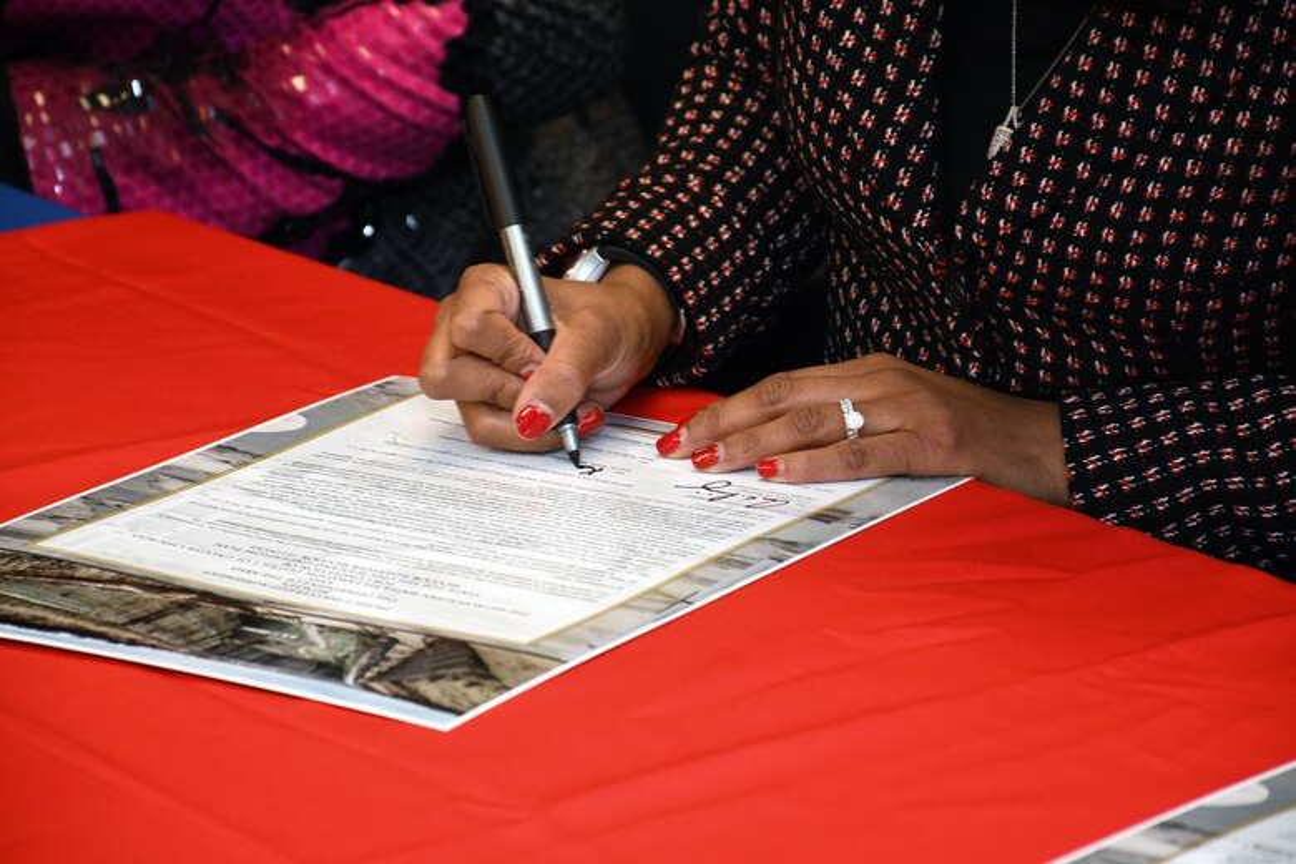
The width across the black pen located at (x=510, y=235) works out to 1.0 cm.
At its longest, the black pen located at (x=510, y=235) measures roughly 15.2 cm.
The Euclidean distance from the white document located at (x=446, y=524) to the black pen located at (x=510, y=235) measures 15.2 cm.
